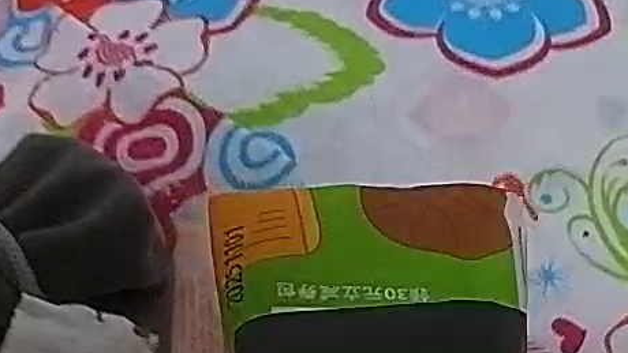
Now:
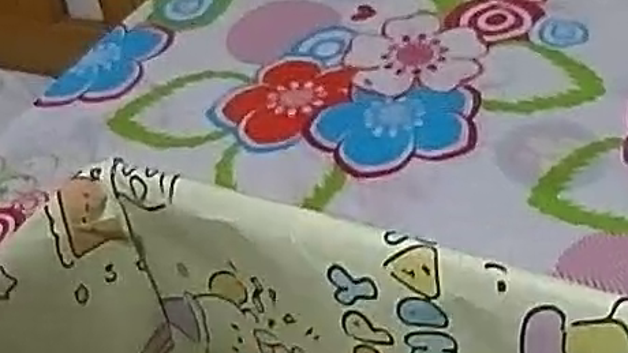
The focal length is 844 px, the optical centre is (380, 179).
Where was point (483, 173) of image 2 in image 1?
out of view
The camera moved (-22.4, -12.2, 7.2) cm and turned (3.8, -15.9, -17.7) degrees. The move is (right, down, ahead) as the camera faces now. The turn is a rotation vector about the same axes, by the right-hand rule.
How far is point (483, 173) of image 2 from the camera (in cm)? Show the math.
In image 1: out of view, so can't triangulate
Depth by eye ≈ 34.2 cm
